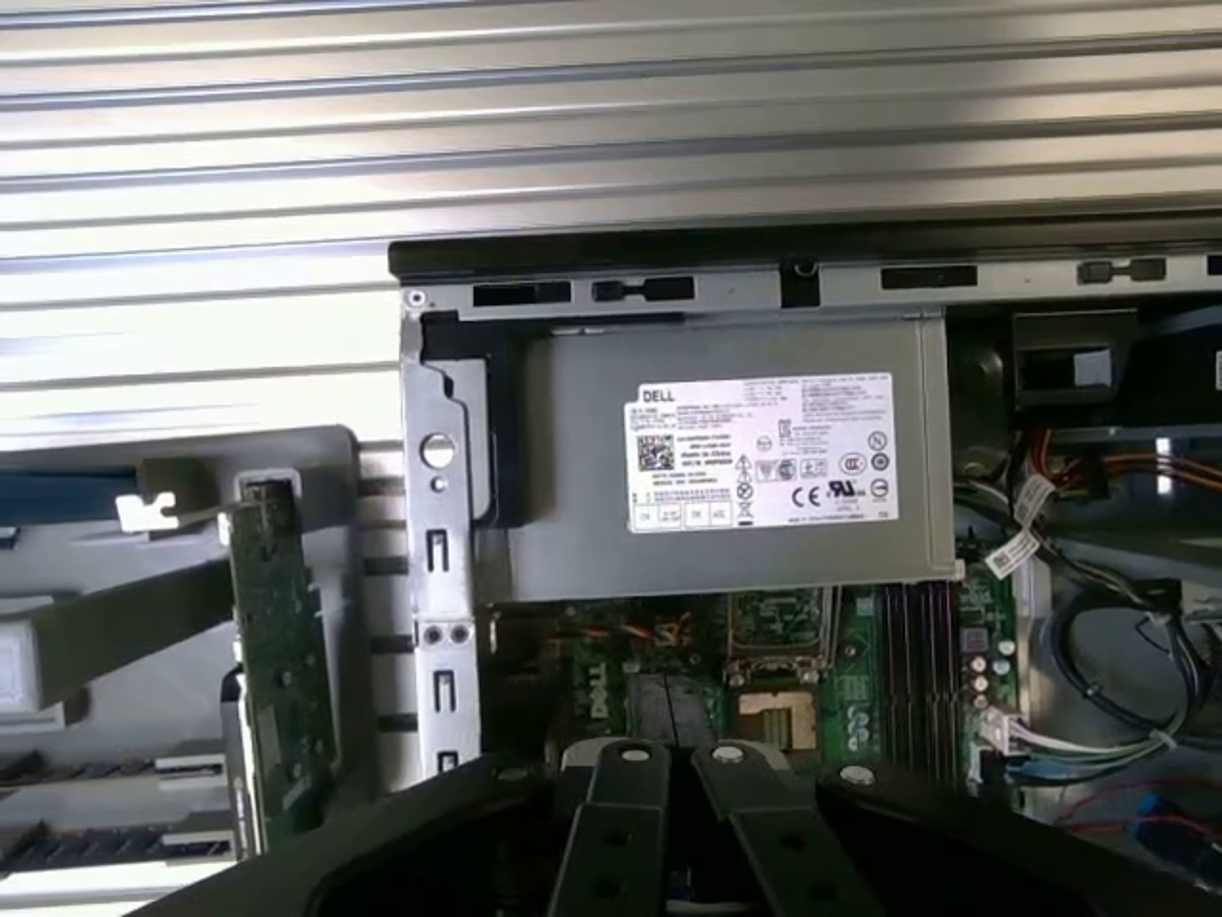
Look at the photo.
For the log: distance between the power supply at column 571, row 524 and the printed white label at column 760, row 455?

~5.7 cm

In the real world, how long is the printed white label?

~7.7 cm

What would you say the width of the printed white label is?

~4.2 cm

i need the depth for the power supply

~21.6 cm

